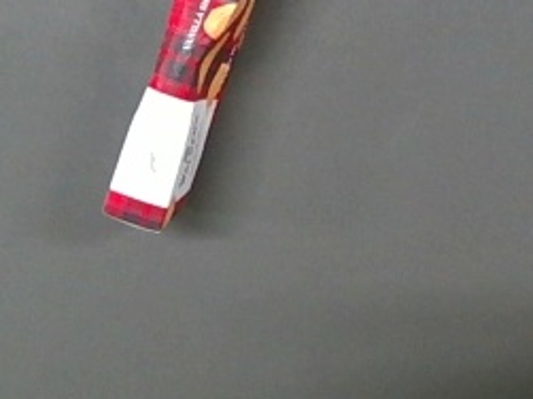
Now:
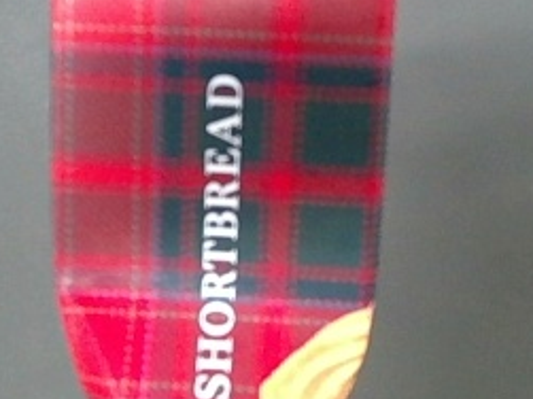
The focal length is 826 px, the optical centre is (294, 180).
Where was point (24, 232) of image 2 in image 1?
[98, 35]
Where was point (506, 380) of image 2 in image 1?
[442, 219]
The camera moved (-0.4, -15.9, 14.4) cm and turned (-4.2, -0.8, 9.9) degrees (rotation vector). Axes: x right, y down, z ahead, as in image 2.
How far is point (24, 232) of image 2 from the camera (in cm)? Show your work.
Match in image 1: (98, 35)
Lens distortion: small
With the camera's turn undone = (98, 35) rotated by (4.2, 0.8, -9.9) degrees = (80, 8)
Parallax in y = 8 - 232 = -224 px
Pixels from centre = 8 - 180 = -172 px
Depth = (focal length · move down - pixels from centre · move ahead) / parallax = (826 · (-15.9) - (-172) · 14.4) / (-224) = (-13133.4 - (-2476.8)) / (-224) = -10656.6 / (-224) = 47.6 cm
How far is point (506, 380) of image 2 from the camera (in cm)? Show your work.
Match in image 1: (442, 219)
Lens distortion: small
With the camera's turn undone = (442, 219) rotated by (4.2, 0.8, -9.9) degrees = (453, 132)
Parallax in y = 132 - 380 = -248 px
Pixels from centre = 132 - 180 = -48 px
Depth = (focal length · move down - pixels from centre · move ahead) / parallax = (826 · (-15.9) - (-48) · 14.4) / (-248) = (-13133.4 - (-691.2)) / (-248) = -12442.2 / (-248) = 50.2 cm
